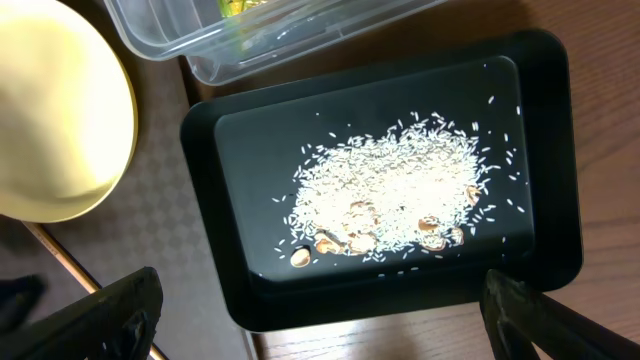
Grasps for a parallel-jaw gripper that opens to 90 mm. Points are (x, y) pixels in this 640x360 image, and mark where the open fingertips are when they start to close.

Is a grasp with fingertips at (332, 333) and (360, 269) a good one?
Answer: Yes

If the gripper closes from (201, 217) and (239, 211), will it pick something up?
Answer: Yes

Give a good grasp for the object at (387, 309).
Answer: [[350, 53], [351, 97]]

